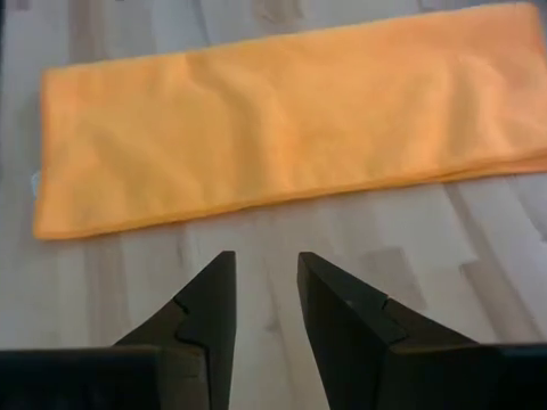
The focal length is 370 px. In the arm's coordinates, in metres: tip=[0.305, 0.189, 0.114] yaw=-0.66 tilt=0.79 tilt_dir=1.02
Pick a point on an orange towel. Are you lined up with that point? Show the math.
Orange towel: at (410, 100)
Spot straight below the gripper: (279, 318)
Offset right in the picture ≈ 0.107 m
Offset up in the picture ≈ 0.160 m
Picture right, in the arm's axes = (cos(yaw), sin(yaw)) = (cos(-0.66), sin(-0.66)) = (0.790, -0.613)
Picture up, in the arm's axes = (-sin(yaw), cos(yaw)) = (0.613, 0.790)
Move = offset right × picture right + offset up × picture up = 0.107 × (0.790, -0.613) + 0.160 × (0.613, 0.790) = (0.183, 0.061) m
New position = tip + move = (0.305, 0.189) + (0.183, 0.061) = (0.488, 0.250) m
Length of the move = √(0.183² + 0.061²) = 0.193 m
Lined up (within 0.02 m)? 0.193 ≥ 0.02, so no
